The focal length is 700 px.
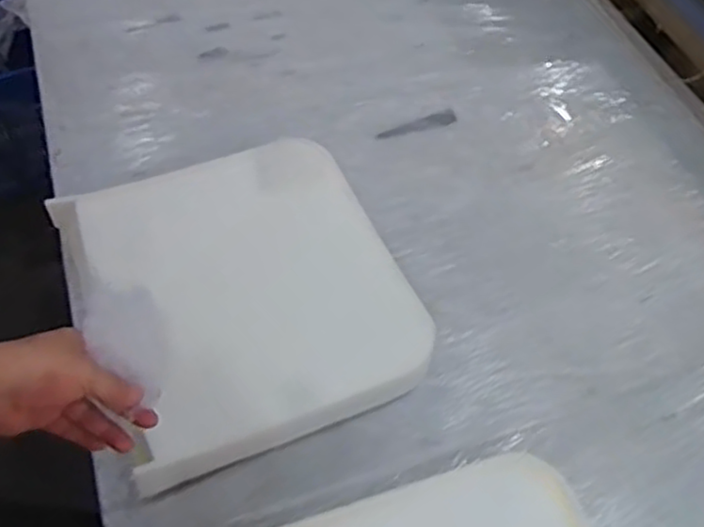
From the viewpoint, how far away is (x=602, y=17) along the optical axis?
155.6 centimetres

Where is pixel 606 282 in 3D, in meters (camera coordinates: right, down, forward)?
(0.398, 0.030, 1.101)

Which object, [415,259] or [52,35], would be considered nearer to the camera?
[415,259]

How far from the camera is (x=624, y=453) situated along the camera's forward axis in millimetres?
915

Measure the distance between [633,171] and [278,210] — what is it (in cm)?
66.0

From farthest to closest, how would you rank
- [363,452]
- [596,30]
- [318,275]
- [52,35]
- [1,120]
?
1. [1,120]
2. [596,30]
3. [52,35]
4. [318,275]
5. [363,452]

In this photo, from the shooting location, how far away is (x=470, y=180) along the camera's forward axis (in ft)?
3.955

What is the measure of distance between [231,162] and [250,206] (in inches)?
3.75

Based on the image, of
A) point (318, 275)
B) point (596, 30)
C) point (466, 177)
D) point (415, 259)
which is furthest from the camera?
point (596, 30)

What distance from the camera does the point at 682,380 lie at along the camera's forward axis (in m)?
1.003

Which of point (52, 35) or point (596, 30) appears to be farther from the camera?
point (596, 30)

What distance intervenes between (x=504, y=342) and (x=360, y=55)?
66.6cm

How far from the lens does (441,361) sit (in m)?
0.991

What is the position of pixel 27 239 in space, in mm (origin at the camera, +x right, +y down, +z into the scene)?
(-774, -57, 1680)

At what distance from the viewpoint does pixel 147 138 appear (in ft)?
4.007

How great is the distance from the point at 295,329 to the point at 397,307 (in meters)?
0.142

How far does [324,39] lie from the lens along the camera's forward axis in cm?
140.1

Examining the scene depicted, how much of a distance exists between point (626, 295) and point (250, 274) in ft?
1.891

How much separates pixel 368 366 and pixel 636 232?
554 millimetres

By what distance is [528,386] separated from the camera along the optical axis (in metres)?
0.977

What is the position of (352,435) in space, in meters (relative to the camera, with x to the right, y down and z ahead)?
(0.001, 0.221, 0.906)

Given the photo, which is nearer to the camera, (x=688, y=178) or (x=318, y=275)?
(x=318, y=275)

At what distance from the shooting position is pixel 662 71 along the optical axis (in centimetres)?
146.6
